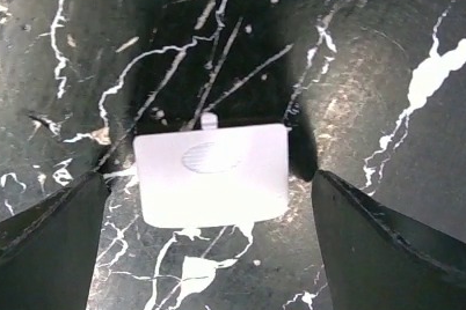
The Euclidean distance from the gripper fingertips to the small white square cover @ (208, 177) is 4 millimetres.
